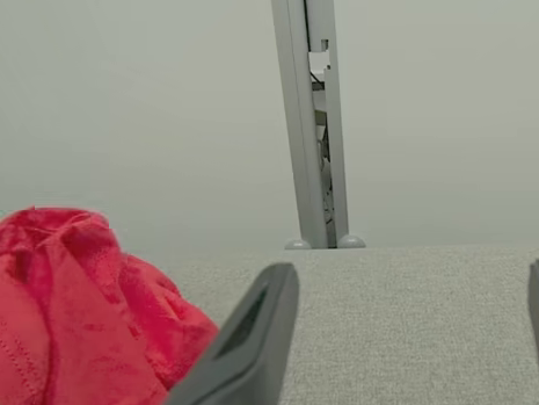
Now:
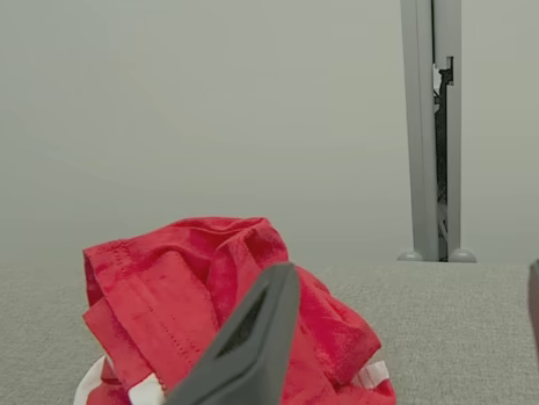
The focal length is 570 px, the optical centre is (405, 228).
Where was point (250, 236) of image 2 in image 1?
[69, 234]
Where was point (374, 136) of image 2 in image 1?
[253, 124]
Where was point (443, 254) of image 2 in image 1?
[331, 241]
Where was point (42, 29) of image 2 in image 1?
out of view
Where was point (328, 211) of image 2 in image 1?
[210, 204]
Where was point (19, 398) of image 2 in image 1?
out of view
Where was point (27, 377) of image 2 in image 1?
out of view
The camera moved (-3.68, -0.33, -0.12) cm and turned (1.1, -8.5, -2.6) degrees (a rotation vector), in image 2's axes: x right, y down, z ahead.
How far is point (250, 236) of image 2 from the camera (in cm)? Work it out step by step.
Match in image 1: (69, 234)
Lens distortion: small
Without the rotation = (69, 234) rotated by (-1.1, 8.5, 2.6) degrees = (174, 232)
Disparity in x = 174 - 250 = -76 px
Pixels from centre = 174 - 405 = -231 px
Depth = (focal length × move right - pixels from centre × move ahead) / disparity = (570 × (-3.68) - (-231) × (-0.12)) / (-76) = (-2097.6 - 27.72) / (-76) = -2125.32 / (-76) = 28.0 cm
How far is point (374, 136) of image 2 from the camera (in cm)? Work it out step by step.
Match in image 1: (253, 124)
Lens distortion: small
Without the rotation = (253, 124) rotated by (-1.1, 8.5, 2.6) degrees = (346, 133)
Disparity in x = 346 - 374 = -28 px
Pixels from centre = 346 - 405 = -59 px
Depth = (focal length × move right - pixels from centre × move ahead) / disparity = (570 × (-3.68) - (-59) × (-0.12)) / (-28) = (-2097.6 - 7.08) / (-28) = -2104.68 / (-28) = 75.2 cm
